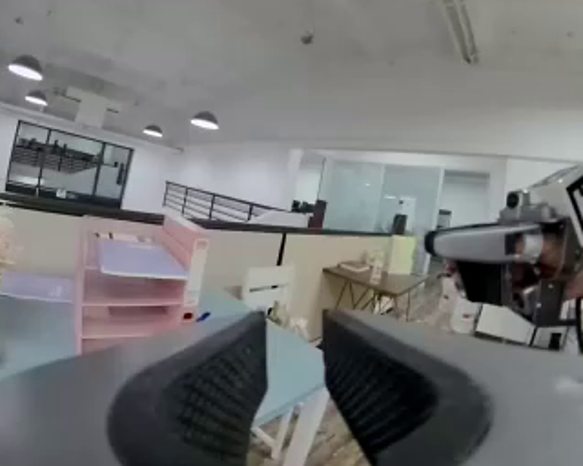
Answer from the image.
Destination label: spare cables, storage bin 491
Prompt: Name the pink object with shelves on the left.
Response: A desk organizer

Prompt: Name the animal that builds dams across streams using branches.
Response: The beaver

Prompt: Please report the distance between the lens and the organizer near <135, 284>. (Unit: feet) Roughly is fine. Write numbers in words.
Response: two feet

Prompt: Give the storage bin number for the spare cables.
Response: 491

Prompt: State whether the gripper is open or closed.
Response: Open

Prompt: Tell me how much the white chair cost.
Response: Can't tell from the photo

